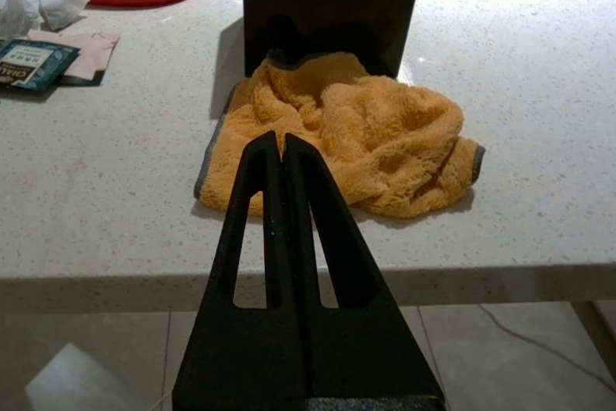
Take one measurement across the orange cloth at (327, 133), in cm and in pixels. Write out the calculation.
True size ≈ 17.7 cm
Opposite edges: (219, 128), (471, 140)
Size in the image = √((471 - 219)² + (140 - 128)²) = 252 px
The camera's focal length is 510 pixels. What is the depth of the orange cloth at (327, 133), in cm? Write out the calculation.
Depth = focal length · true size / size in the image = 510 · 17.7 / 252 = 35.8 cm
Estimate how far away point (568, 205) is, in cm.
32.9
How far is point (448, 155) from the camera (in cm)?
33.6
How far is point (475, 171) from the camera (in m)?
0.324
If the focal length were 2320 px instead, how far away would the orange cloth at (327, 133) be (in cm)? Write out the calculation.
Depth = focal length · true size / size in the image = 2320 · 17.7 / 252 = 163.0 cm
